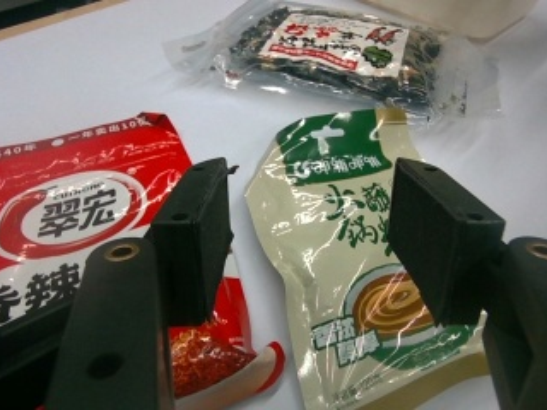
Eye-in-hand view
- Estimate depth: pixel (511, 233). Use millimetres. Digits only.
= 222
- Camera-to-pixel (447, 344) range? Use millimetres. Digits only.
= 166
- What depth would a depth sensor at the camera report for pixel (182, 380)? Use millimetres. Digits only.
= 149
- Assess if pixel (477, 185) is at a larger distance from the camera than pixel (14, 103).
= No
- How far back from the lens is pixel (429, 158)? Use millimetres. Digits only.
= 265
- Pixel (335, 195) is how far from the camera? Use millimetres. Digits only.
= 222
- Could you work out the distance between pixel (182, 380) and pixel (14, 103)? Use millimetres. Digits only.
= 282
